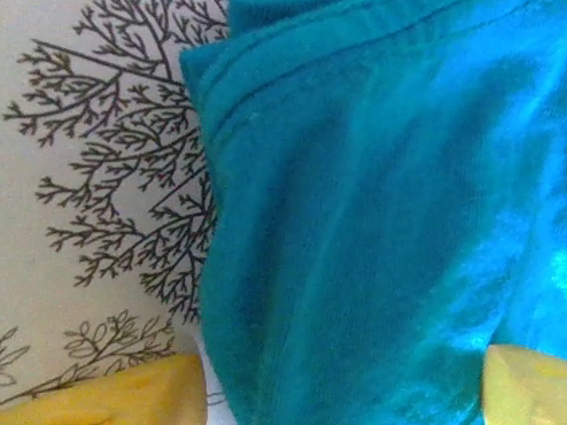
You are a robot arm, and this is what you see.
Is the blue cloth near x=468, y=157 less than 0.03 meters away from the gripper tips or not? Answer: no
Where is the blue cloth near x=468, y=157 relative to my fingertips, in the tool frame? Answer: right: 0.022 meters, up: 0.036 meters, forward: 0.015 meters
